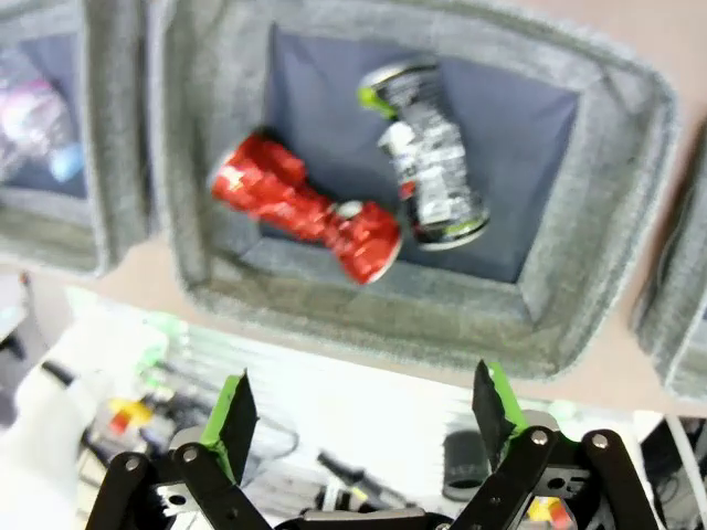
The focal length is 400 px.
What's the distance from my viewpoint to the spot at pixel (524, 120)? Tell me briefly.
I'd estimate 23.6 centimeters.

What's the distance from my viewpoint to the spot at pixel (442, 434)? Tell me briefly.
I'd estimate 63.0 centimeters.

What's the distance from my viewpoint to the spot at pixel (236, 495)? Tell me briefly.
I'd estimate 8.1 centimeters.

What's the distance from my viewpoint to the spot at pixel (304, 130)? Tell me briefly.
I'd estimate 26.3 centimeters.

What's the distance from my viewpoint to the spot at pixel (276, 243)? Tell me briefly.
I'd estimate 31.4 centimeters.

